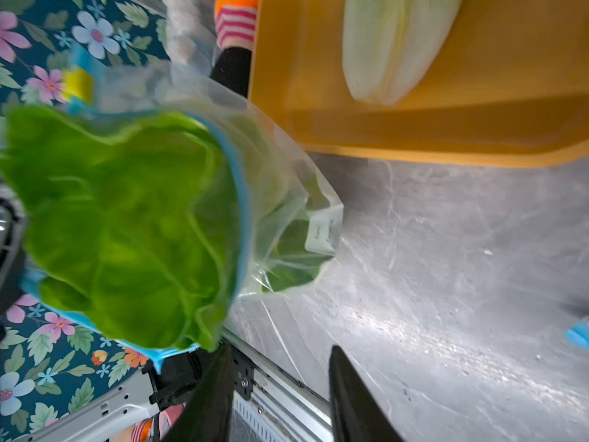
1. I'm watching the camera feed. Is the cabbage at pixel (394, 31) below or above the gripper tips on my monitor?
above
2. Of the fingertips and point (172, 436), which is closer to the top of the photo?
the fingertips
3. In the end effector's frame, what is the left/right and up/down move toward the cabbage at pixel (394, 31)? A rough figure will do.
right by 10 cm / up by 12 cm
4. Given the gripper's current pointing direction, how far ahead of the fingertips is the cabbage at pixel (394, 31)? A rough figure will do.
approximately 18 cm
